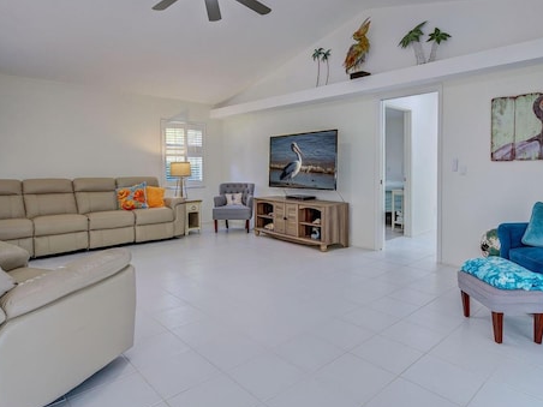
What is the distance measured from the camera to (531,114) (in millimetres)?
3399

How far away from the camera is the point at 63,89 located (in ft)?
18.1

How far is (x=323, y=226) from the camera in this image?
490 centimetres

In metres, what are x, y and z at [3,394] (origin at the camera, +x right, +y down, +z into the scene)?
(-1.09, 0.77, 1.44)

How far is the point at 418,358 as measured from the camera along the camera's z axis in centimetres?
210

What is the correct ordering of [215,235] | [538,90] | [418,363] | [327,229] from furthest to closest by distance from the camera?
[215,235]
[327,229]
[538,90]
[418,363]

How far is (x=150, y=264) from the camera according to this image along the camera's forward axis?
4.28 meters

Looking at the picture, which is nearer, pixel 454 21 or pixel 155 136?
pixel 454 21

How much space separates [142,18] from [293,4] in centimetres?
179

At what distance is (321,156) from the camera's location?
525 cm

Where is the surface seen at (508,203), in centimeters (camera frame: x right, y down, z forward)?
(249, 0, 362)

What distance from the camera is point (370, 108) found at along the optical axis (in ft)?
16.1

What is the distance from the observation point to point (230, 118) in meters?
7.29

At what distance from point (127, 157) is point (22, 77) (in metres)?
1.88

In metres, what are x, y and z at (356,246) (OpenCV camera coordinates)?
(1.27, 0.64, 5.19)

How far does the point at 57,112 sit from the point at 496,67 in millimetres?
5987

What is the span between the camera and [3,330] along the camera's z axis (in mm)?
1439

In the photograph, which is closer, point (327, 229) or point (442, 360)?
point (442, 360)

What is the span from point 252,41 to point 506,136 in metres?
3.46

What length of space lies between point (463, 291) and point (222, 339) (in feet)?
6.03

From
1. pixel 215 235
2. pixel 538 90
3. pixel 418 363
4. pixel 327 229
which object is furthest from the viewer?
pixel 215 235

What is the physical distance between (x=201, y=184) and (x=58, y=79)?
3.02 meters
